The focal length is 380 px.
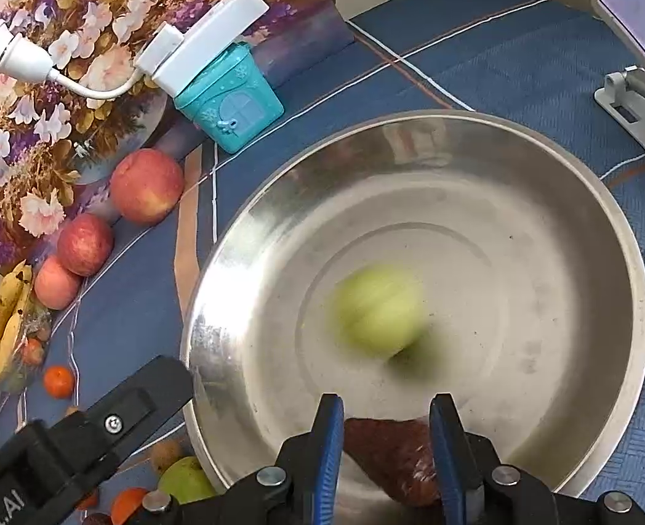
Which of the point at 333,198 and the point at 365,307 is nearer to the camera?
the point at 365,307

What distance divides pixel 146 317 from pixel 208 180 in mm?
137

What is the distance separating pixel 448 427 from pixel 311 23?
0.400m

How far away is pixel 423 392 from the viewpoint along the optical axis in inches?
6.24

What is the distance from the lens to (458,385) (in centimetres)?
15.2

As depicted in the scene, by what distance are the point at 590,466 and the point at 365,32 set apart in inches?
17.17

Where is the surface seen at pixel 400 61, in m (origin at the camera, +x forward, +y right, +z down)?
(0.302, 0.063, -0.183)

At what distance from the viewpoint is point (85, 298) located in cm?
38.7

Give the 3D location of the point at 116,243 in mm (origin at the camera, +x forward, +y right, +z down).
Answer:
(407, -249, -29)

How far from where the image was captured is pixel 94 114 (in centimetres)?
35.4

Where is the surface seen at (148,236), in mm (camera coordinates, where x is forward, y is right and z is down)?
(358, -179, -30)

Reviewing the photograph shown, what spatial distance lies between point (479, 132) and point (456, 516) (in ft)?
0.596

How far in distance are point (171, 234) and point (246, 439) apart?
0.708ft

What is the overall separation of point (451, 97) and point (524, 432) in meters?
0.225

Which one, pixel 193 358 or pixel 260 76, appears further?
pixel 260 76

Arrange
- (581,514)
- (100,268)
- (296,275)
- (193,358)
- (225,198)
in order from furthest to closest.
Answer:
(100,268)
(225,198)
(296,275)
(193,358)
(581,514)

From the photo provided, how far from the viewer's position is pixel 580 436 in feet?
0.328

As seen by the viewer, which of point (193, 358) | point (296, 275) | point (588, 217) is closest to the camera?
point (588, 217)

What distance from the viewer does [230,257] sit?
0.231m

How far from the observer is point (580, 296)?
0.447 feet

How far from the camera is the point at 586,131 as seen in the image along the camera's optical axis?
0.586 ft

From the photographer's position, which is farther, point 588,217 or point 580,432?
point 588,217

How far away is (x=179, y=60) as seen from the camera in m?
0.276
